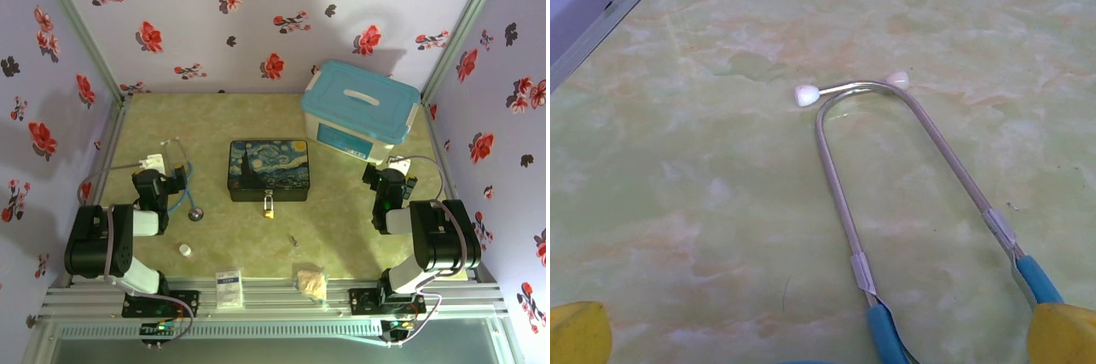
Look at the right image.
Robot, how far are your fingertips from the stethoscope @ (840, 199), in centimetres?
10.4cm.
